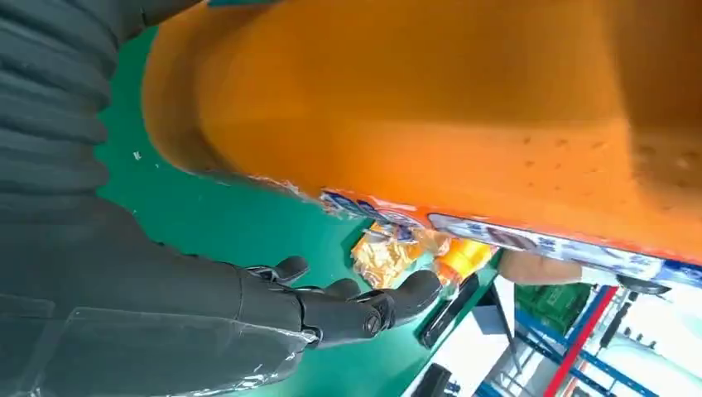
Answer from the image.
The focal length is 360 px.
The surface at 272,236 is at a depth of 13 in.
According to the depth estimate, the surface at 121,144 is 9 in from the camera.
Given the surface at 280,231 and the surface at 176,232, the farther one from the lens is the surface at 280,231.
